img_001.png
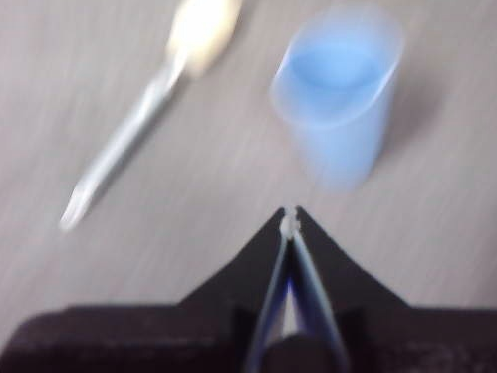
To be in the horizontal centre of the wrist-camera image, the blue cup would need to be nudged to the left.
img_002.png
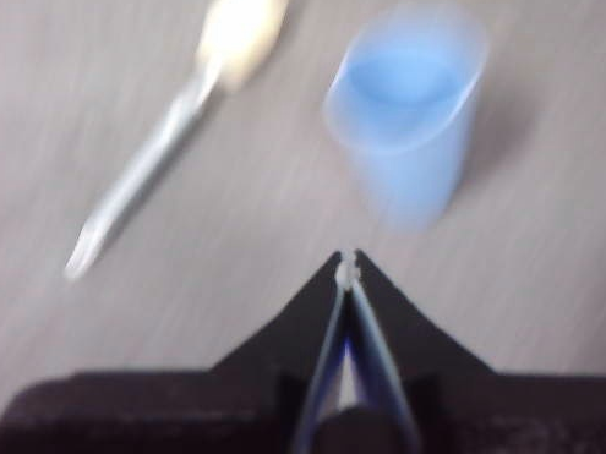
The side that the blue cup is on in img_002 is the right.
